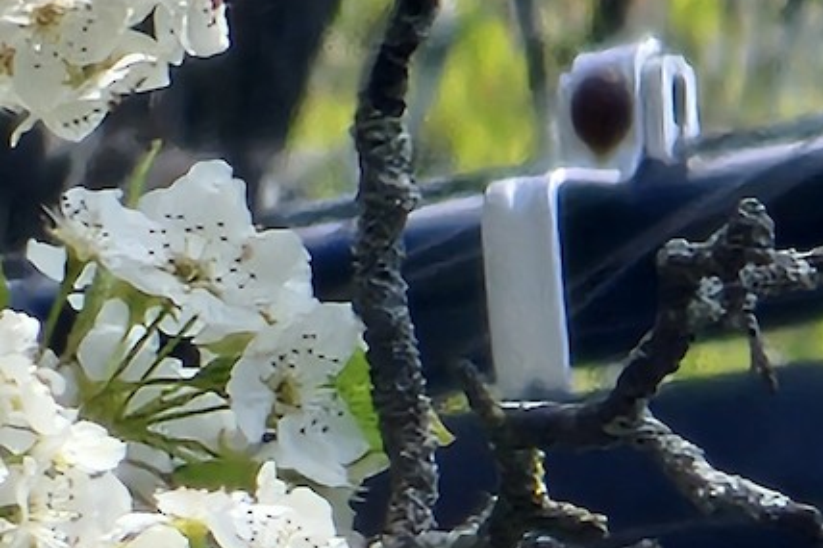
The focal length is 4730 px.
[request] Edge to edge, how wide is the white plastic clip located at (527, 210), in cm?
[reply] 3.2cm, roughly.
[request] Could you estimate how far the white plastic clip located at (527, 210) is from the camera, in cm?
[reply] I'd say 110.4cm.
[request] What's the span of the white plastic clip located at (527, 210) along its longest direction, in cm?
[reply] Best guess, 9.5cm.
